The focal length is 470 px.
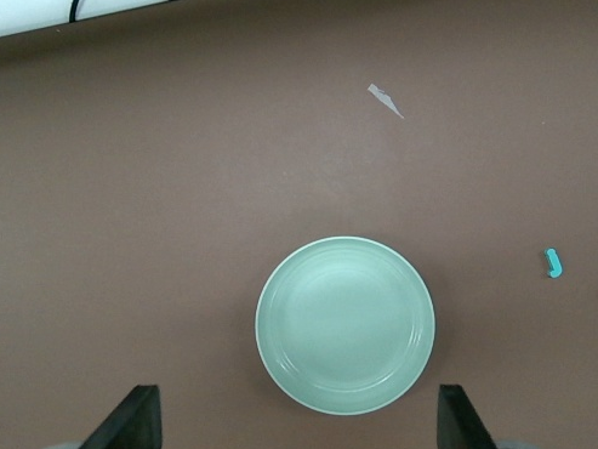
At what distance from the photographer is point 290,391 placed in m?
0.53

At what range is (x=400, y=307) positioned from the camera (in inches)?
20.93

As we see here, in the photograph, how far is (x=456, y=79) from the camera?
528 millimetres

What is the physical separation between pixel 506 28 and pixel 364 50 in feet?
0.54

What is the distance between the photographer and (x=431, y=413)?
535 millimetres

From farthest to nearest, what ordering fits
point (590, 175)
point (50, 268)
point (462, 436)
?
point (50, 268) > point (590, 175) > point (462, 436)

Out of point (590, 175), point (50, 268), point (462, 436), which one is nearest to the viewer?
point (462, 436)

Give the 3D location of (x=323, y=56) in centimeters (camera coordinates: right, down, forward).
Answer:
(2.8, -19.5, 54.1)

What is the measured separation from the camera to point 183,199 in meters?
0.56

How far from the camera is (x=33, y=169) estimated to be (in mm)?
574

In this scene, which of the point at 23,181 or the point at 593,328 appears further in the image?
the point at 23,181

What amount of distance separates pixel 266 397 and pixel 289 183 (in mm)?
250

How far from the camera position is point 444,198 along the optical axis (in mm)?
531

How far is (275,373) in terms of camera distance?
0.53 metres

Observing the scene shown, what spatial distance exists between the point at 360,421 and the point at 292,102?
0.38 metres

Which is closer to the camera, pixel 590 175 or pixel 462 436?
pixel 462 436

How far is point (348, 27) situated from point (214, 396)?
0.46 m

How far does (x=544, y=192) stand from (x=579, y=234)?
0.208ft

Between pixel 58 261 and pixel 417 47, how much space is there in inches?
19.28

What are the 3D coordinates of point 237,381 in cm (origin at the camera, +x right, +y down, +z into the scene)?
(-7.1, 18.3, 55.5)

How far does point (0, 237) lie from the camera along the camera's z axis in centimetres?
57.9

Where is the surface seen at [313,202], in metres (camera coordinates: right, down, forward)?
(0.017, -0.026, 0.545)

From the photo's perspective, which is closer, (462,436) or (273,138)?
(462,436)
